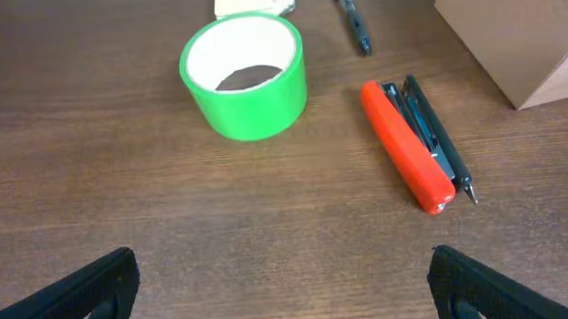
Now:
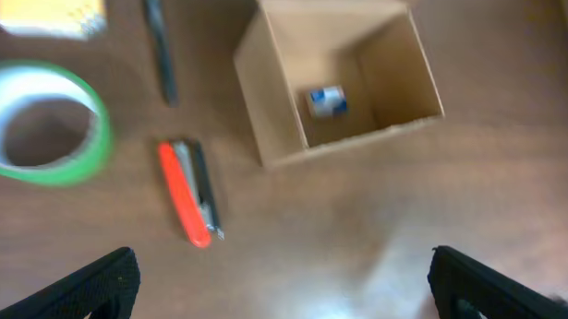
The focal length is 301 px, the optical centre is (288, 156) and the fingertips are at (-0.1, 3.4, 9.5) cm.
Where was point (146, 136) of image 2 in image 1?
[343, 90]
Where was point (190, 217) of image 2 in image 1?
[421, 165]
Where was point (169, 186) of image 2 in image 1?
[382, 132]
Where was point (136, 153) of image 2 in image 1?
[333, 106]
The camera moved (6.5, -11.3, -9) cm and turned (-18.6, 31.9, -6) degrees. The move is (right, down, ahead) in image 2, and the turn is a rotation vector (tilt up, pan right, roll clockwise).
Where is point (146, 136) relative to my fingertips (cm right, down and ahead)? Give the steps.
Match in image 1: (343, 90)
Lens distortion: small
Corrected for the turn = (343, 90) rotated by (18.6, -31.9, 6) degrees = (178, -36)
Shift in y = -36 − 136 = -172 px
Pixels from centre = -36 − 156 = -192 px
Depth = (focal length × move down − pixels from centre × move ahead) / shift = (301 × (-11.3) − (-192) × (-9)) / (-172) = (-3401.3 − 1728) / (-172) = -5129.3 / (-172) = 29.8 cm
Right of the camera = (x − centre x) × depth / focal length = (146 − 288) × 29.8 / 301 = -14.1 cm
Down from the camera = (y − centre y) × depth / focal length = (136 − 156) × 29.8 / 301 = -2.0 cm
Offset = (right, down, depth) − fingertips = (-14.1, -2.0, 29.8) − (-0.1, 3.4, 9.5) = (-14.0, -5.4, 20.3) cm
Would closing now pinch that exact spot? no
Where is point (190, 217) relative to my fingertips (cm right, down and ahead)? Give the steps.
Match in image 1: (421, 165)
Lens distortion: small
Corrected for the turn = (421, 165) rotated by (18.6, -31.9, 6) degrees = (249, 70)
Shift in y = 70 − 217 = -147 px
Pixels from centre = 70 − 156 = -86 px
Depth = (focal length × move down − pixels from centre × move ahead) / shift = (301 × (-11.3) − (-86) × (-9)) / (-147) = (-3401.3 − 774) / (-147) = -4175.3 / (-147) = 28.4 cm
Right of the camera ≈ -9.4 cm
Down from the camera ≈ 5.7 cm
Offset = (right, down, depth) − fingertips = (-9.4, 5.7, 28.4) − (-0.1, 3.4, 9.5) = (-9.3, 2.3, 18.9) cm
Would closing now pinch that exact spot? no
